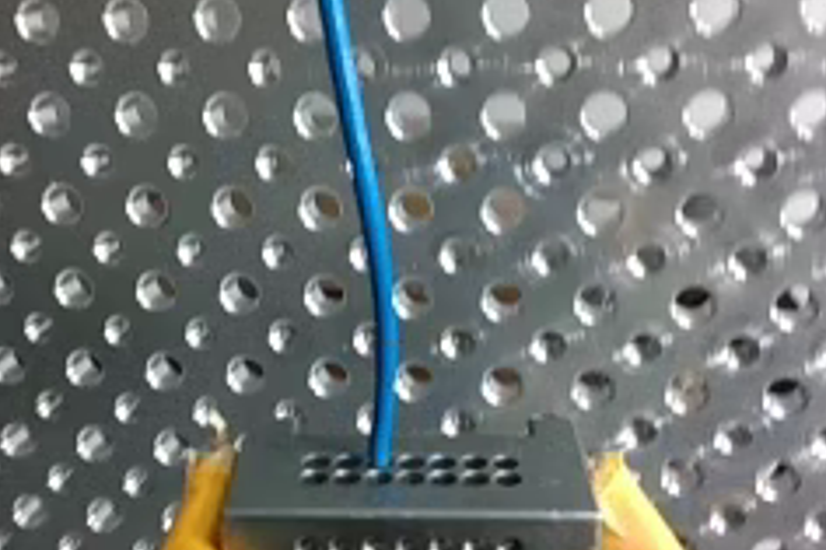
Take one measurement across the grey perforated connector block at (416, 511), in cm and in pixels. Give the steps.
Real size ≈ 4.0 cm
Edges: (224, 518), (595, 506)
Size in the image = √((595 - 224)² + (518 - 506)²) = 371 px
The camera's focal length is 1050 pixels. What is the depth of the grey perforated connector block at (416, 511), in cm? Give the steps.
Distance = focal length × real size / size in the image = 1050 × 4.0 / 371 = 11.3 cm
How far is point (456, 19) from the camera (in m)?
0.212
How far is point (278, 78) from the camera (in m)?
0.223
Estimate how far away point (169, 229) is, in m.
0.237
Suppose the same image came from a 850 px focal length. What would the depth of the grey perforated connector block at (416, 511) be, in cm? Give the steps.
Distance = focal length × real size / size in the image = 850 × 4.0 / 371 = 9.2 cm
